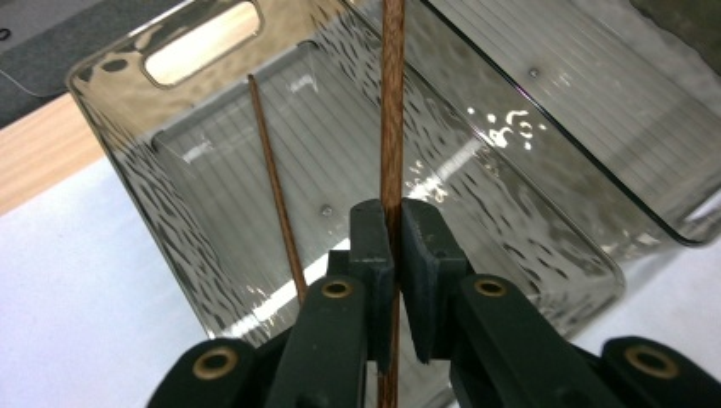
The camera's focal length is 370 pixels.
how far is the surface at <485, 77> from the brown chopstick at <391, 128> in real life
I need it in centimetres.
Roughly 14.0 cm in a straight line.
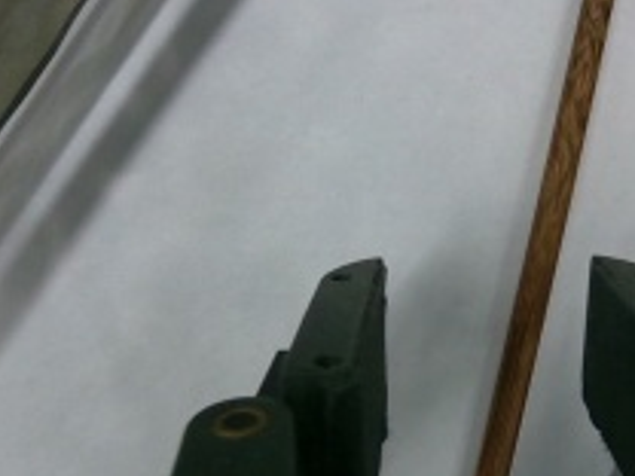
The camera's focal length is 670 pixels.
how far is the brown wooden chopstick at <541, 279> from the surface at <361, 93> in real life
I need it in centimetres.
Roughly 5.0 cm in a straight line.
